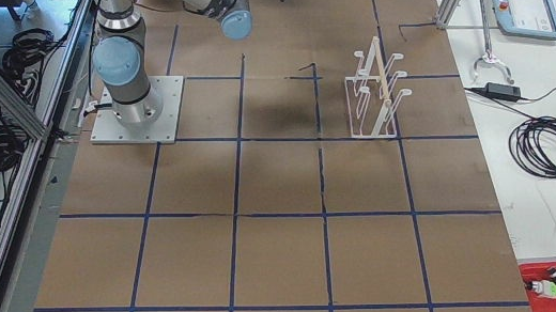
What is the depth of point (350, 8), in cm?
146.2
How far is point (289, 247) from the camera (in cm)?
101.9
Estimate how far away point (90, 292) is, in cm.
96.4
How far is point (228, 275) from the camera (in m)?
0.983
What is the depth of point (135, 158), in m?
1.150
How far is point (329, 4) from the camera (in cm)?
147.3
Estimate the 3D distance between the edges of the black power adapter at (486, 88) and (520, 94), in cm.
11.4
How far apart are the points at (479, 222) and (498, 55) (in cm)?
72.6
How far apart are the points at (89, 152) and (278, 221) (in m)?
0.595
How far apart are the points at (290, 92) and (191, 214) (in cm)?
49.7
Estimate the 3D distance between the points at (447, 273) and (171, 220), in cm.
71.9
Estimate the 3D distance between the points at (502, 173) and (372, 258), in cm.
53.0
